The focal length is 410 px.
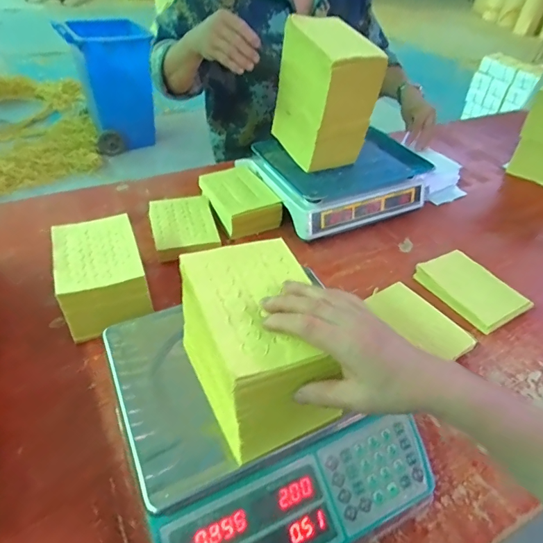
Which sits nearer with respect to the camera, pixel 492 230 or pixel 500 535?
pixel 500 535

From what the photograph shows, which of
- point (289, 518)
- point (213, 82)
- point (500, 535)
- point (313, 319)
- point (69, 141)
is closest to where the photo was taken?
point (313, 319)

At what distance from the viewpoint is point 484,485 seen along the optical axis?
1.592 feet

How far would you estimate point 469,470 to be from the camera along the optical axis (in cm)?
49.6

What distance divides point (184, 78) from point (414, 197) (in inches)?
22.03

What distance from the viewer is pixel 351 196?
0.82 meters

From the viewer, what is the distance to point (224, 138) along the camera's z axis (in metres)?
1.10

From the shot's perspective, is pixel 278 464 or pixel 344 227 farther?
pixel 344 227

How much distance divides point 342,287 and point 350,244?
118 millimetres

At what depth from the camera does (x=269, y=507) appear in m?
0.40

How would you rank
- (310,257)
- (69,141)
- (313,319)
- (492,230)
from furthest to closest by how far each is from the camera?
(69,141) > (492,230) > (310,257) > (313,319)

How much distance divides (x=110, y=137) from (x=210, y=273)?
2.60 m

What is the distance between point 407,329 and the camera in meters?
0.64

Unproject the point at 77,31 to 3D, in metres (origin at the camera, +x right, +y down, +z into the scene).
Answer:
(-1.037, -1.282, 2.171)

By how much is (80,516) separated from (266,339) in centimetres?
29.6

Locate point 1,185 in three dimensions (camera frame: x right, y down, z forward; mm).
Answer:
(-1497, -475, 2249)

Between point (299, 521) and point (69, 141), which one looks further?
point (69, 141)

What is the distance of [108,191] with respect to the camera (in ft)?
2.86

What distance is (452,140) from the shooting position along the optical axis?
3.869 ft

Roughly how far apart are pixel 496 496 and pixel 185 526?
1.183ft

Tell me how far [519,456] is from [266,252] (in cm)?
29.8

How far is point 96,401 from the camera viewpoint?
0.54 meters

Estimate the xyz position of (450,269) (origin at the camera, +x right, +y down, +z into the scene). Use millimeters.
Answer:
(315, -3, 715)
